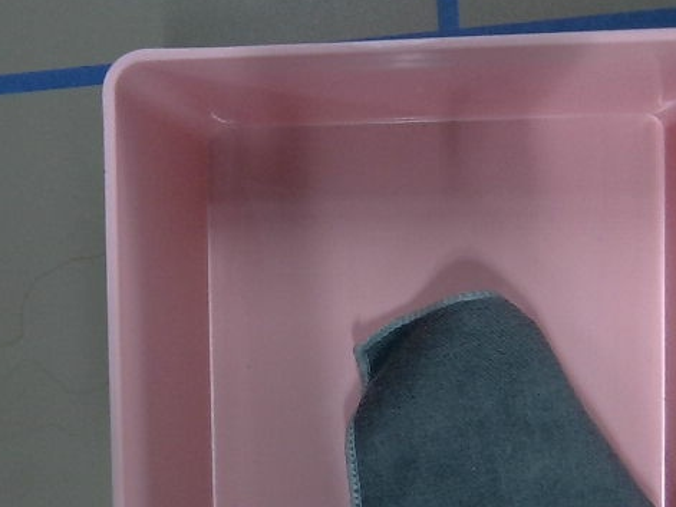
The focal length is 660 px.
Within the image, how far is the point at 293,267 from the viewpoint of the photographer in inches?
13.16

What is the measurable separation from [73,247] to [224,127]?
0.334ft

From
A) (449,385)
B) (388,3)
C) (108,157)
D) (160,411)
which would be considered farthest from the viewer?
(388,3)

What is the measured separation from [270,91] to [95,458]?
214 mm

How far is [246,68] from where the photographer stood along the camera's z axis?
245 millimetres

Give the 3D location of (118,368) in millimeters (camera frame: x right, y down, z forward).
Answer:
(-80, 42, 239)

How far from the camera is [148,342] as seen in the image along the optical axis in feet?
0.864

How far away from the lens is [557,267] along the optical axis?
32.7 cm

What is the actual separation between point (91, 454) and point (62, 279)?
3.68 inches

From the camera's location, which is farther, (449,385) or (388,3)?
(388,3)

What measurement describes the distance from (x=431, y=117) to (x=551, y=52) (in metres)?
0.094

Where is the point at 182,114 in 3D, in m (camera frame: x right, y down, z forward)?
(-0.068, -0.061, 0.291)

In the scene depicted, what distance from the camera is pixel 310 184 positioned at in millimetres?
332

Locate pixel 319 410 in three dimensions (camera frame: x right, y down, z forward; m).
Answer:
(-0.010, 0.079, 0.337)

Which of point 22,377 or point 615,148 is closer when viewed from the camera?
point 615,148

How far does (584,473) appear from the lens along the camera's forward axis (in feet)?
0.991

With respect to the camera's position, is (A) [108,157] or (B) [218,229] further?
(B) [218,229]

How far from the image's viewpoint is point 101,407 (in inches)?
13.60

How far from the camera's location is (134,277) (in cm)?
25.0

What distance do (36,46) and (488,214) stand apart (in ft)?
0.811

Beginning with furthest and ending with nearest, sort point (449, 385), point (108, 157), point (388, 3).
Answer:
1. point (388, 3)
2. point (449, 385)
3. point (108, 157)

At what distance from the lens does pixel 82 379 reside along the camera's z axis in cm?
34.6

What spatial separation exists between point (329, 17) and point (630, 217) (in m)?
0.177
